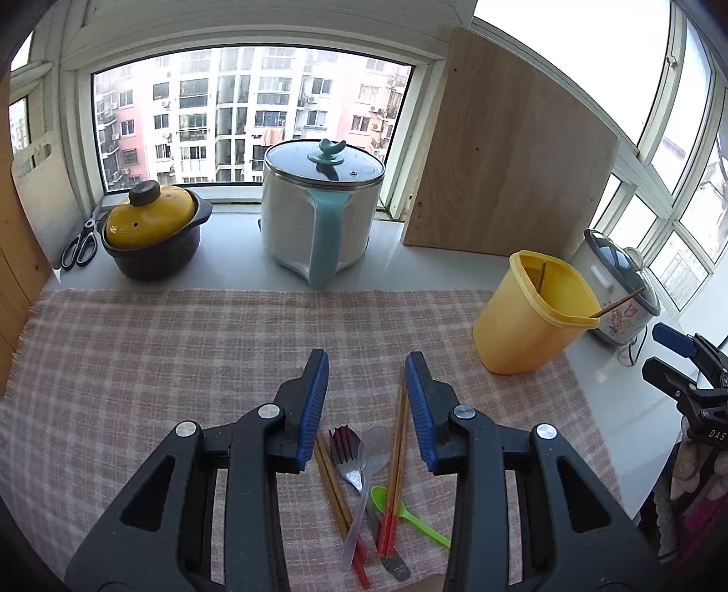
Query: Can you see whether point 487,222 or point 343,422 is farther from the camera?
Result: Comparing point 343,422 and point 487,222, the more distant object is point 487,222.
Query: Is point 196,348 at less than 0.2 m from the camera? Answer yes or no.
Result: no
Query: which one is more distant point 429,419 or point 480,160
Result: Of point 429,419 and point 480,160, the camera is farther from point 480,160.
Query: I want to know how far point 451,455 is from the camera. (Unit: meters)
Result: Judging by eye, point 451,455 is 0.065 m from the camera.
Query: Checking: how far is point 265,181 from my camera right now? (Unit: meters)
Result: Measured from the camera, point 265,181 is 0.333 m away.
